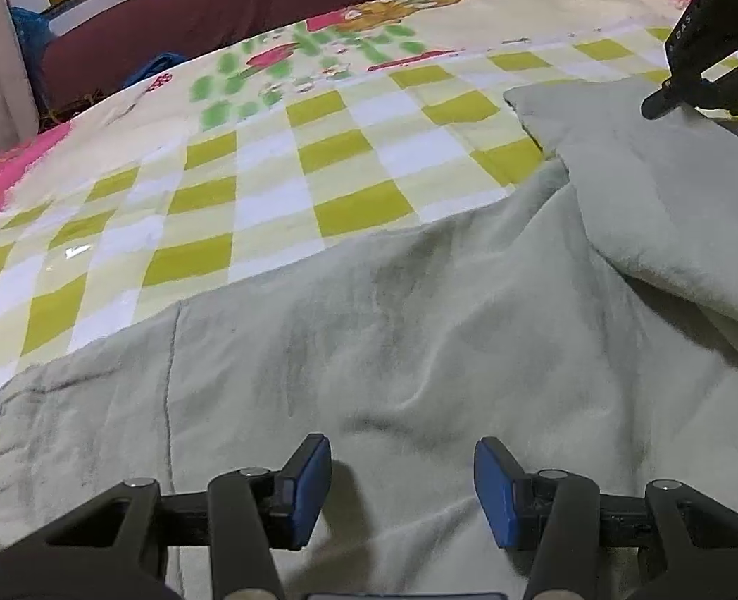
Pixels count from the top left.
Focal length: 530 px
The distance from the camera to the spot at column 333, row 6 is 178.5 centimetres.
The spot at column 163, row 86 is at a depth of 88.5 centimetres.
The spot at column 341, row 32 lies at a distance from the spot at column 163, row 86 of about 35.8 centimetres.
The distance separating the spot at column 239, row 219 and the spot at column 333, row 6 is roughly 179.5 centimetres.
